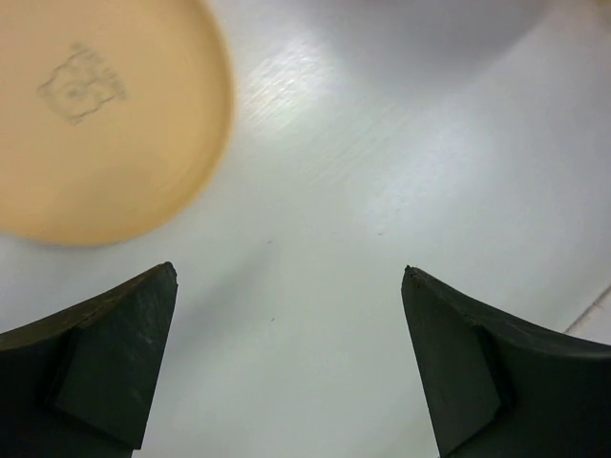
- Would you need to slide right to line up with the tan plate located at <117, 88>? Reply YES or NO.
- NO.
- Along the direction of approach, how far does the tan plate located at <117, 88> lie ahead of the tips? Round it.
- 15 cm.
